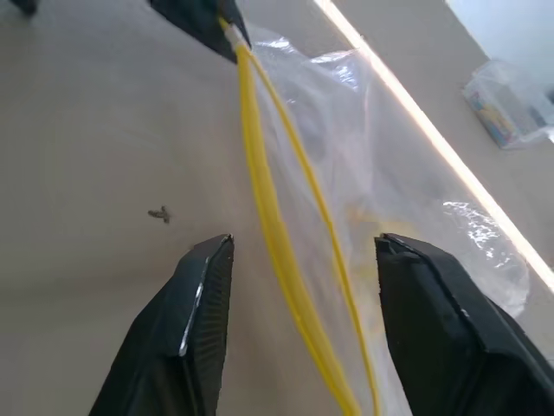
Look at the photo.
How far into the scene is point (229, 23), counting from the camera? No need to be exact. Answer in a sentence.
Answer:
The camera is separated from point (229, 23) by 16 centimetres.
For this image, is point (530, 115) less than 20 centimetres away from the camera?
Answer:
No.
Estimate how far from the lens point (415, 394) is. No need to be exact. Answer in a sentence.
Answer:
Point (415, 394) lies at roughly 7 centimetres from the camera.
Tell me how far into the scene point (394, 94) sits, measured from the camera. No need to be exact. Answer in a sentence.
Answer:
Point (394, 94) lies at roughly 32 centimetres from the camera.
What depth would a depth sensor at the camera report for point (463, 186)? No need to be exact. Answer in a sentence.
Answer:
The camera's distance to point (463, 186) comes out to 30 centimetres.
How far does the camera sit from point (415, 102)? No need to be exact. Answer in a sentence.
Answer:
The distance from the camera to point (415, 102) is 34 centimetres.
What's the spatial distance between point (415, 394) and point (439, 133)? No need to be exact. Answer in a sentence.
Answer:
From point (415, 394) to point (439, 133) it is 31 centimetres.
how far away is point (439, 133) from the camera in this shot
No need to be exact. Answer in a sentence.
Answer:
Point (439, 133) lies at roughly 33 centimetres from the camera.
